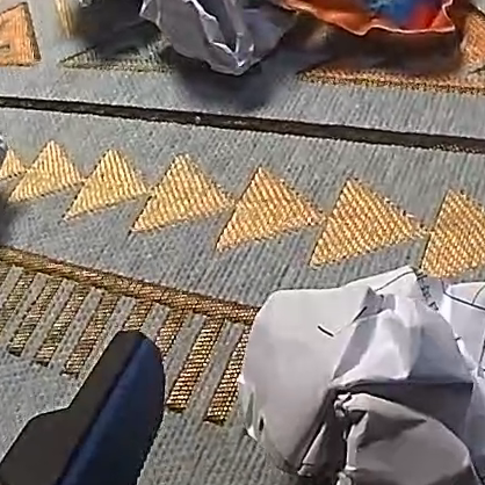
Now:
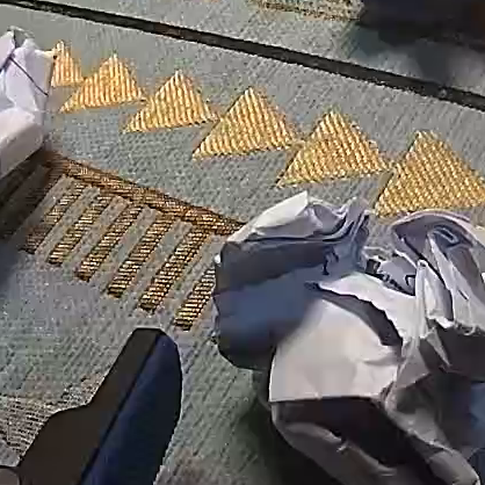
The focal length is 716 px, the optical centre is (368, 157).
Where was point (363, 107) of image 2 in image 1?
[135, 142]
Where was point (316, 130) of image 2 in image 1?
[96, 168]
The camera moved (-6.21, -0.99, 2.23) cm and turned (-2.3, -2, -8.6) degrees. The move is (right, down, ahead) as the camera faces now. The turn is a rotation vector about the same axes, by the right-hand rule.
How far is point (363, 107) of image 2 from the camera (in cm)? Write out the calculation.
Same point in image 1: (135, 142)
Lens distortion: too large to triangulate
Estimated depth ≈ 19.5 cm
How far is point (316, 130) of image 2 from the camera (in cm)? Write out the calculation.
Same point in image 1: (96, 168)
Lens distortion: too large to triangulate
Estimated depth ≈ 19.1 cm
